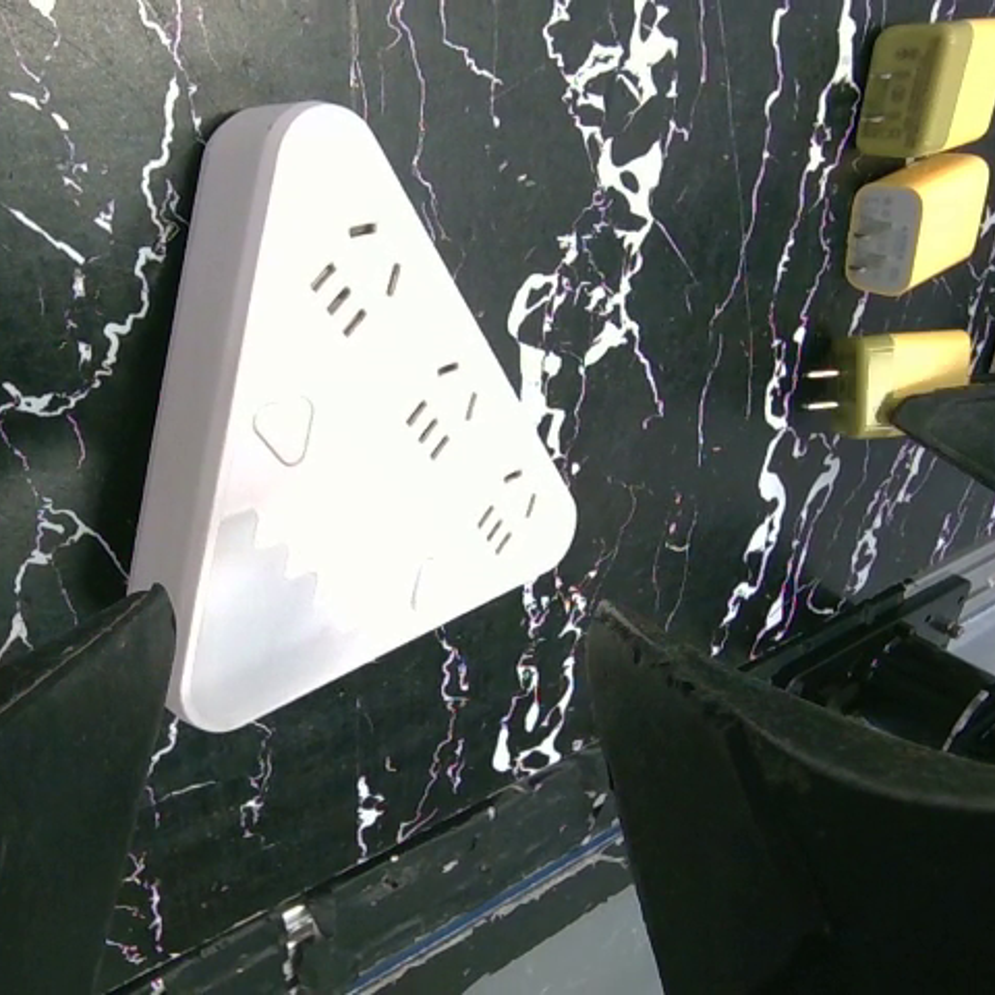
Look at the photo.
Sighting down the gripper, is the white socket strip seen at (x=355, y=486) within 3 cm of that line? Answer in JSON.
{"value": true}

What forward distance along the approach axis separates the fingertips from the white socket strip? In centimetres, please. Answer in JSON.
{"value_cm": 4.1}

